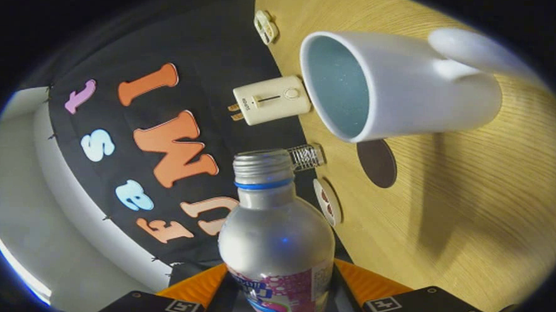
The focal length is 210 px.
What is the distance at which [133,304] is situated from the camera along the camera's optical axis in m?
0.050

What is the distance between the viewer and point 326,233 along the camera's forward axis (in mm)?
98

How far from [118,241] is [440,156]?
69.69 inches

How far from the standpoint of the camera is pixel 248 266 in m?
0.085

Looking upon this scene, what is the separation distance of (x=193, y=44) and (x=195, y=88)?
207mm

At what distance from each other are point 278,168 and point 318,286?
8.0 centimetres

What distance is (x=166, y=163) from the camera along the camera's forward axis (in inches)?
31.80

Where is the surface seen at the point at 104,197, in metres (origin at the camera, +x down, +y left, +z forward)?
(0.208, 0.965, 0.823)

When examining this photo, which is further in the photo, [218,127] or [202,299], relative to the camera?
[218,127]

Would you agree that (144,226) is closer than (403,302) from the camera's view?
No

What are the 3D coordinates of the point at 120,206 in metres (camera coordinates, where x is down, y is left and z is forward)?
(0.272, 0.866, 0.861)

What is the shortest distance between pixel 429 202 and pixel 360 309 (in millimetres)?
139

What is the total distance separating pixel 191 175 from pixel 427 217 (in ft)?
2.852

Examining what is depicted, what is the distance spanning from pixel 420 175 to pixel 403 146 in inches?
1.35

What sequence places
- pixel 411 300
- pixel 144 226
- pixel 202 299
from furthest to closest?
1. pixel 144 226
2. pixel 202 299
3. pixel 411 300

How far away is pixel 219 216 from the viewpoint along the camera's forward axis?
962 millimetres

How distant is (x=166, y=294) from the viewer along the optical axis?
0.237 ft

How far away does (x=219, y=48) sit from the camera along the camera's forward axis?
0.643 m

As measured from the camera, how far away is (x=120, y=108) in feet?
2.183

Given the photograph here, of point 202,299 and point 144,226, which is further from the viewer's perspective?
point 144,226

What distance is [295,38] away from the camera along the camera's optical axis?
1.116 ft

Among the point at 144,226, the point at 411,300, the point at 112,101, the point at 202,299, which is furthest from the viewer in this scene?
the point at 144,226

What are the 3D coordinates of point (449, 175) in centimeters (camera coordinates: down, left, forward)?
(0.9, -12.7, 11.3)
